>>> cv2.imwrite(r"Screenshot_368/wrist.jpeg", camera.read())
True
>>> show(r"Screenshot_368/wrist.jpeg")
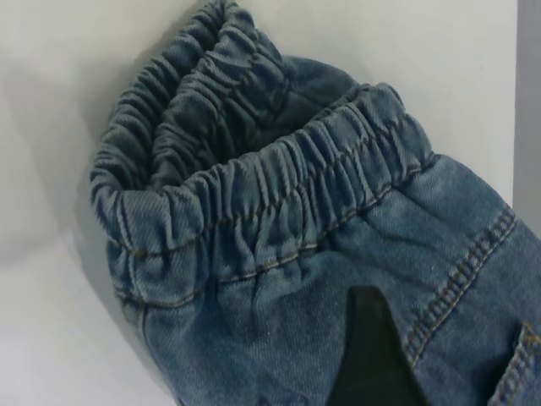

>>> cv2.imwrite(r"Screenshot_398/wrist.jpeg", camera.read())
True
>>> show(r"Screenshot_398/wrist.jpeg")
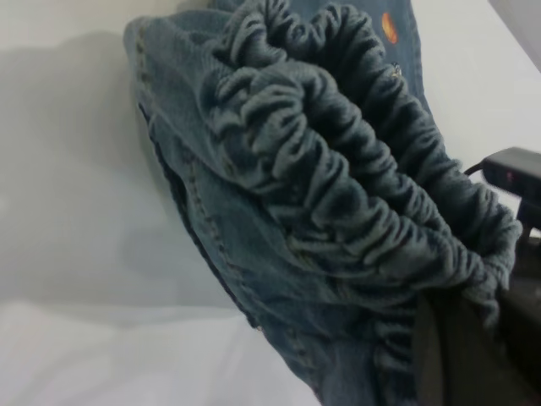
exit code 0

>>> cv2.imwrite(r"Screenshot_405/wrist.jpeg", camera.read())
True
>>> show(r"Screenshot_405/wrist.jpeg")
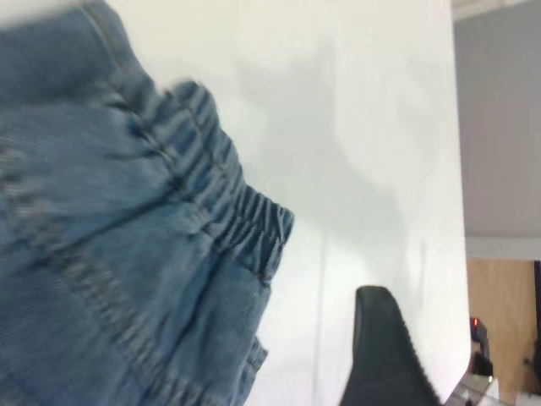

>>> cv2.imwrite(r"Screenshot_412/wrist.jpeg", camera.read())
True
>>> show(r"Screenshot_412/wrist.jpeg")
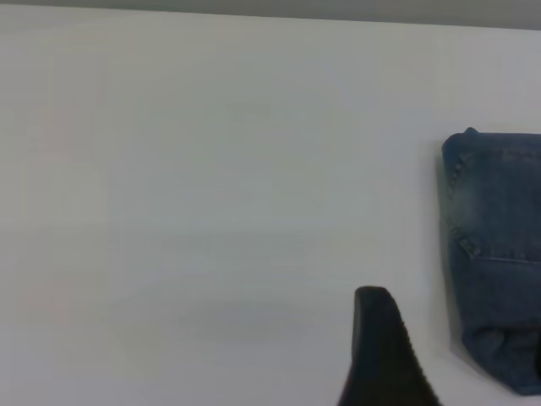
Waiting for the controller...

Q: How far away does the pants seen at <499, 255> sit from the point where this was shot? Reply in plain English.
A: From where the picture was taken, the pants seen at <499, 255> is about 49.0 cm away.
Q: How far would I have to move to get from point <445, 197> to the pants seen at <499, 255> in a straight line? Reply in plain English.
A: The pants seen at <499, 255> lies at a distance from point <445, 197> of about 8.1 cm.
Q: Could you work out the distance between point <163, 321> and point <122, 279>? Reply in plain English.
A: The direct distance between point <163, 321> and point <122, 279> works out to 5.6 cm.
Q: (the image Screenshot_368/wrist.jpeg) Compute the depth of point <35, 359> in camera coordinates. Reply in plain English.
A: Point <35, 359> is at a depth of 19.5 cm.
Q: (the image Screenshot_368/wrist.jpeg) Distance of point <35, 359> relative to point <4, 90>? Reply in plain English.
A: The real-world distance between point <4, 90> and point <35, 359> is approximately 9.8 cm.
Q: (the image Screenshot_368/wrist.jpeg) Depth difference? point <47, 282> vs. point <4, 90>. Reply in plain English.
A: The range offset of point <47, 282> beyond point <4, 90> is 2.7 cm.
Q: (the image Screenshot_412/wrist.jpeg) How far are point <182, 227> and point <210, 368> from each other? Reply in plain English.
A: Measured point to point, point <182, 227> and point <210, 368> are 14.1 cm apart.
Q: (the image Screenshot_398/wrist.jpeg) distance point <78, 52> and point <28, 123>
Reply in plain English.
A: The distance separating point <78, 52> and point <28, 123> is roughly 5.0 cm.
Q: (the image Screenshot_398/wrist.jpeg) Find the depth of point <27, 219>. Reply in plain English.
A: In camera coordinates, point <27, 219> has a depth of 28.0 cm.
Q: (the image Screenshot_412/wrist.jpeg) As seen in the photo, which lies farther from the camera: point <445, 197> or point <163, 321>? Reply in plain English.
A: Of the two, point <445, 197> and point <163, 321>, the farther is point <445, 197>.
